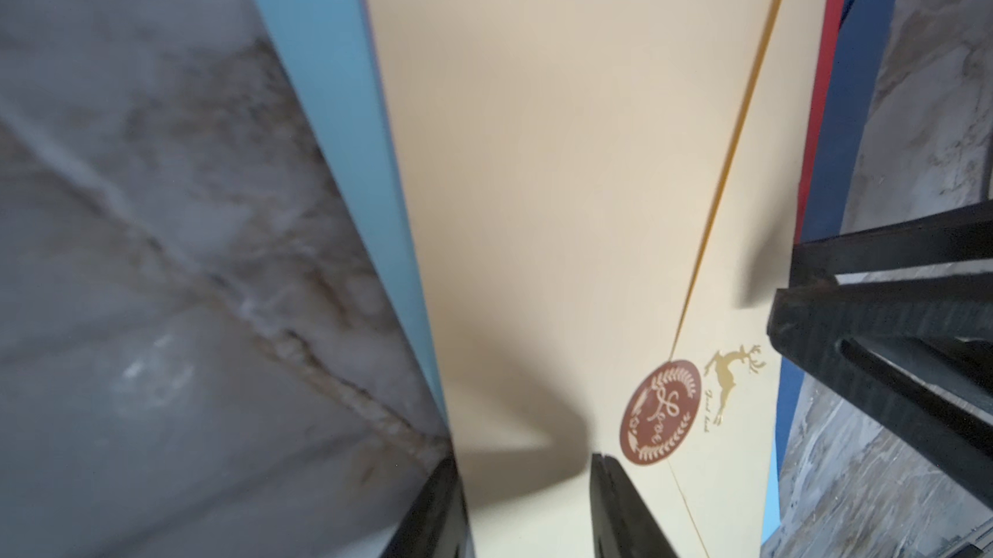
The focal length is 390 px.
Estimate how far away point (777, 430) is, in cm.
15.3
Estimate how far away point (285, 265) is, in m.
0.07
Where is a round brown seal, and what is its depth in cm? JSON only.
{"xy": [663, 412], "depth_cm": 10.3}
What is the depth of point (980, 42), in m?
0.15
